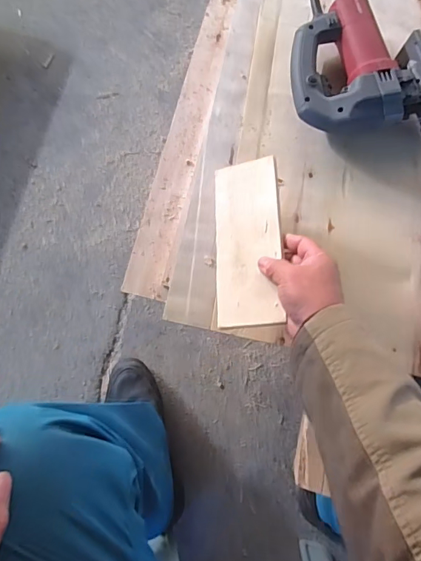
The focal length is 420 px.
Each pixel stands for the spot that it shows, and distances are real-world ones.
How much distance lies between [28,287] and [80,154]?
0.999ft

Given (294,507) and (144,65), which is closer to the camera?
(294,507)

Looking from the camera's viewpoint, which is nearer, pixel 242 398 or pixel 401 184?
pixel 401 184

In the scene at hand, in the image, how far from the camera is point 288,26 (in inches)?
26.92

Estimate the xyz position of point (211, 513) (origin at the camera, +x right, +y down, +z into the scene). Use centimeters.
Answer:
(0.1, 40.0, 80.6)

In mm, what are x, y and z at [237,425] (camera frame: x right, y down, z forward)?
(50, 263, 836)

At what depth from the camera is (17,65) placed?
0.962m

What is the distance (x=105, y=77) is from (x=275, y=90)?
486 mm

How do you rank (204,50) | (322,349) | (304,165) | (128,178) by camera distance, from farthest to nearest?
(128,178)
(204,50)
(304,165)
(322,349)

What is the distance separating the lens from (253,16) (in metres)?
0.686

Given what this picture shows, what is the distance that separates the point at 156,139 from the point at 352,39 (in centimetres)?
45.9

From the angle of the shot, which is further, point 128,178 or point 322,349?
point 128,178

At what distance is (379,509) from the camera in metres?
0.334

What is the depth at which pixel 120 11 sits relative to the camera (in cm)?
98.8

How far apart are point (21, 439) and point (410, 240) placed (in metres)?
0.559

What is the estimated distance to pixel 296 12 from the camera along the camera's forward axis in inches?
27.14

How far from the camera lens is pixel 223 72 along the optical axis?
665 mm

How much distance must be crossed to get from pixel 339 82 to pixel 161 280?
17.30 inches

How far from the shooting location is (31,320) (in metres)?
0.851

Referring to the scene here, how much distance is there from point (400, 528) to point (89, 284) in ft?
2.228

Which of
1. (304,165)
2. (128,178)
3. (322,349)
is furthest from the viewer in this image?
(128,178)

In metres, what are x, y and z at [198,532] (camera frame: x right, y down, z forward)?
(-0.022, 0.423, 0.795)

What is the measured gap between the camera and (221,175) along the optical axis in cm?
59.5
